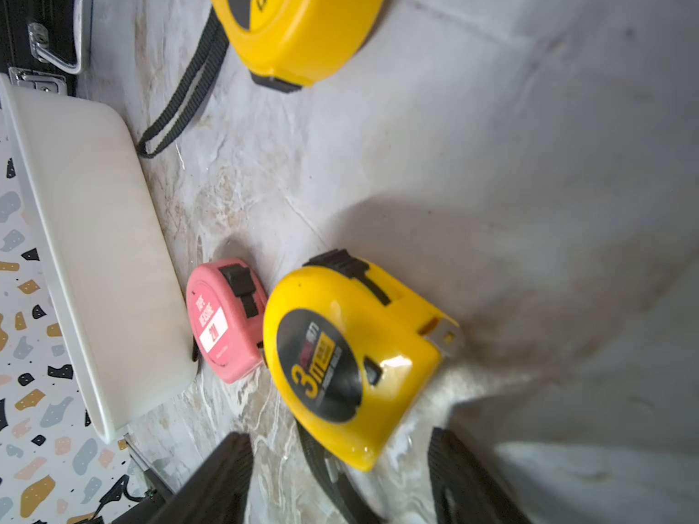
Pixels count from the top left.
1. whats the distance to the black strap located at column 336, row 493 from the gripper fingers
2.0 inches.
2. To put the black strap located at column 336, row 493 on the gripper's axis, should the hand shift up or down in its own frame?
Down.
